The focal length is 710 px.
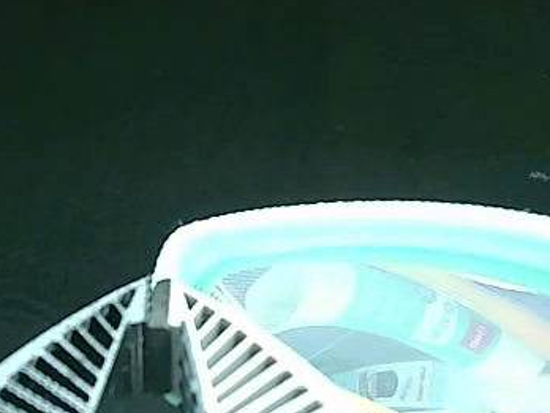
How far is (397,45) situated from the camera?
425mm

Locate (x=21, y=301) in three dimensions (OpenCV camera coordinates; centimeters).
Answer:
(-14.2, 5.3, 39.1)

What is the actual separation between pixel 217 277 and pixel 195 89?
285mm

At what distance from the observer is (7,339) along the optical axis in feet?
1.248

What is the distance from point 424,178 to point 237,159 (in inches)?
4.09

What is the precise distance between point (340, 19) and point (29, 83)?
20.7 centimetres

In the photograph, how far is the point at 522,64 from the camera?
40.4 cm

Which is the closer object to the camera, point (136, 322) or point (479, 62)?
point (136, 322)

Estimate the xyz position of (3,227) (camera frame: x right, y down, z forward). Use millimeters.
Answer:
(-161, 12, 415)

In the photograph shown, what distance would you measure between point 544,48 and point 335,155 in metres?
0.129

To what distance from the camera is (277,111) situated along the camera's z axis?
0.419 metres

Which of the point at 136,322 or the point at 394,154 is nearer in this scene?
the point at 136,322

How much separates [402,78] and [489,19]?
62mm

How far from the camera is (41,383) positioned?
10.3 cm

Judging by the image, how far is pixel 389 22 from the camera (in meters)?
0.433

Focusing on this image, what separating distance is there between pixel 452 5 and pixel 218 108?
151 millimetres

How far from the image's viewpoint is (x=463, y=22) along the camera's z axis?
424 millimetres

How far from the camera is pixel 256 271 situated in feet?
0.570

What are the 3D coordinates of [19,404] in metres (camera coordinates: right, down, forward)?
(-0.036, 0.028, 0.098)

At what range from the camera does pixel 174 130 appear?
1.398ft

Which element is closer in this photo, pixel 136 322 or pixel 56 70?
pixel 136 322
